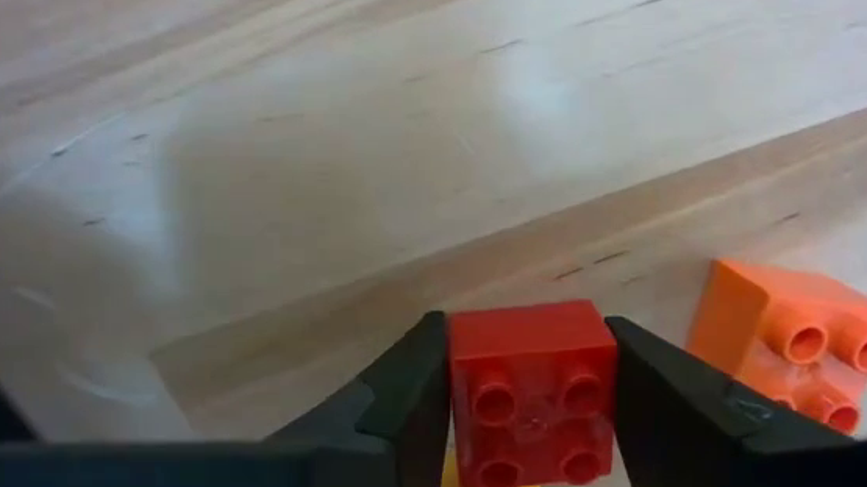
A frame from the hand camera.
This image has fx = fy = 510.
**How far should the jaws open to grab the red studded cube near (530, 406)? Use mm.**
29 millimeters

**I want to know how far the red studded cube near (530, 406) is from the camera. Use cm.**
8.9 centimeters

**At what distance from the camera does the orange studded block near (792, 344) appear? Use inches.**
4.0 inches

